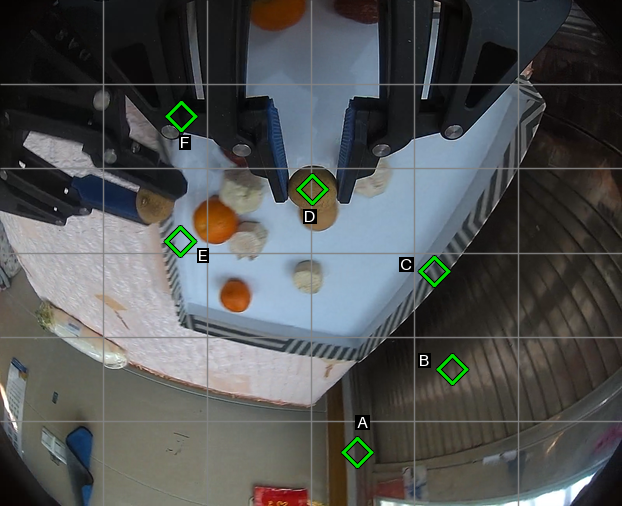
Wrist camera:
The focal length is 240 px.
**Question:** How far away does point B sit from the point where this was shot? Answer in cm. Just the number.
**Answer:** 30.6

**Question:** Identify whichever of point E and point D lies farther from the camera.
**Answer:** point E

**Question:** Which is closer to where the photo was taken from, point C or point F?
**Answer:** point F

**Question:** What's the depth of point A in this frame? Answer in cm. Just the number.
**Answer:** 48.5

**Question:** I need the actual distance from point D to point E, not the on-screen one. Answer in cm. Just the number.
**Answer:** 14.9

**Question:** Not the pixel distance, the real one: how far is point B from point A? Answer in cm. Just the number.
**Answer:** 42.2

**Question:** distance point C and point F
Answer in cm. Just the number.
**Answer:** 20.3

